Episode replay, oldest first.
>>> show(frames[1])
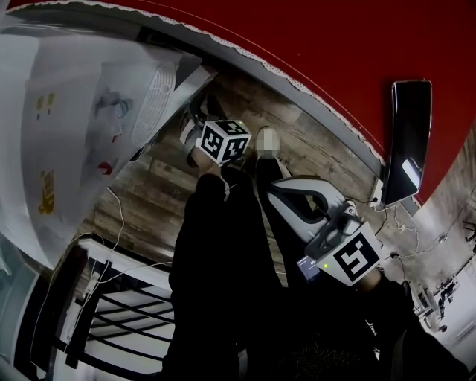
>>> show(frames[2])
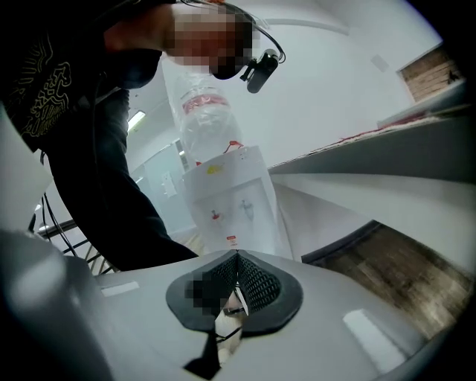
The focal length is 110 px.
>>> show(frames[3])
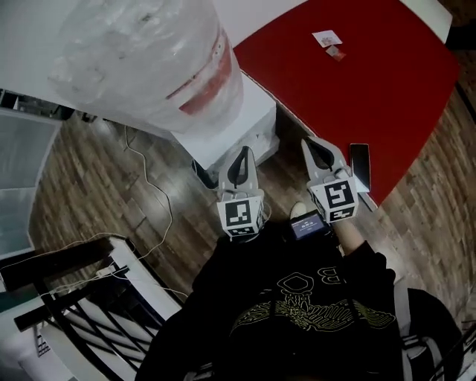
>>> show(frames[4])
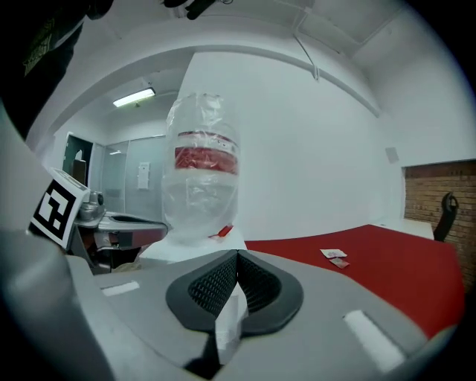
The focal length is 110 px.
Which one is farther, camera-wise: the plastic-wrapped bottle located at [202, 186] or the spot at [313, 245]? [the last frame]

As for the plastic-wrapped bottle located at [202, 186] and the spot at [313, 245], the farther away is the spot at [313, 245].

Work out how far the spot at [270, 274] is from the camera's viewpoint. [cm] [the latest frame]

Seen from the camera, the spot at [270, 274] lies at a depth of 6.3 cm.

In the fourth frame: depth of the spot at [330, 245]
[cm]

The distance between the lens and the spot at [330, 245] is 45.5 cm.

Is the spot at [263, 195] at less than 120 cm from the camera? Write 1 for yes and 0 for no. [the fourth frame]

1

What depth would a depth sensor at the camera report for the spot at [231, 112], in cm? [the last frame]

The camera is separated from the spot at [231, 112] by 30.4 cm.

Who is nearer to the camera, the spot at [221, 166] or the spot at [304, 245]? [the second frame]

Between the spot at [221, 166] and the spot at [304, 245], the one closer to the camera is the spot at [221, 166].

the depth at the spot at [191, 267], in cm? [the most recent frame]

The distance between the lens and the spot at [191, 267] is 6.8 cm.

